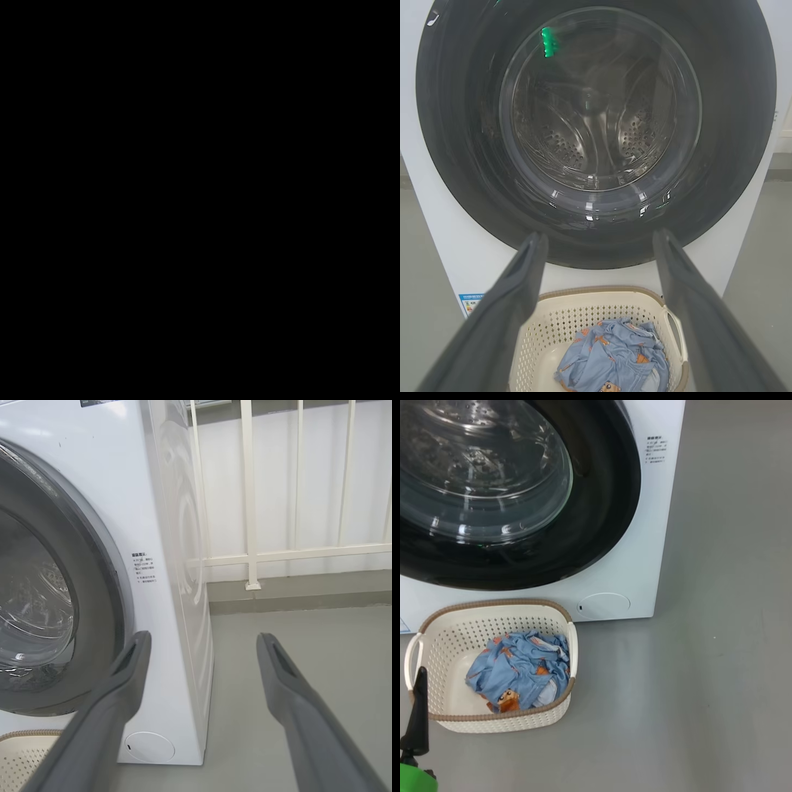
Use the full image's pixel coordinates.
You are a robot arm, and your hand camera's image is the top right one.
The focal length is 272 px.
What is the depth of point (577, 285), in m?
0.535
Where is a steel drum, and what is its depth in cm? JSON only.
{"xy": [598, 125], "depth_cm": 43.8}
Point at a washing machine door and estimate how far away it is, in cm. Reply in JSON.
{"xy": [738, 109], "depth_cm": 36.6}
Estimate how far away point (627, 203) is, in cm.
47.6
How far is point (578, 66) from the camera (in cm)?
37.8
